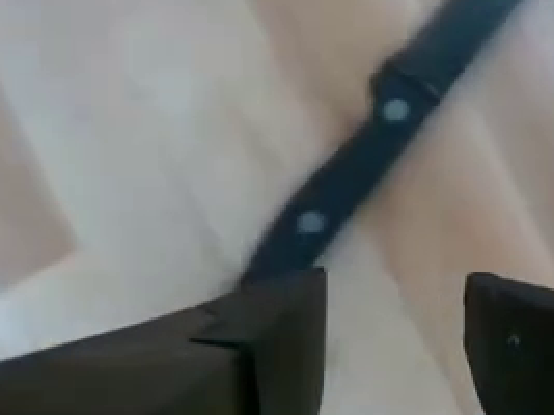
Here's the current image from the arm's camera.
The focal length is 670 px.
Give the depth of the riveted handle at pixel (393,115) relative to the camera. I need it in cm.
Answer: I'd say 19.0 cm.
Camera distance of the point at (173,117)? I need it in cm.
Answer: Somewhere near 21.1 cm.
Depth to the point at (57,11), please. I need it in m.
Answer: Roughly 0.218 m from the viewpoint.
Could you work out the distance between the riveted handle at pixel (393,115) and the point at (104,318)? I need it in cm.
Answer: That's roughly 11.4 cm.
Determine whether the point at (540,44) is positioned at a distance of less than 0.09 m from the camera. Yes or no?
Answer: no
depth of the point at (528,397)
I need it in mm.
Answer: 80 mm.
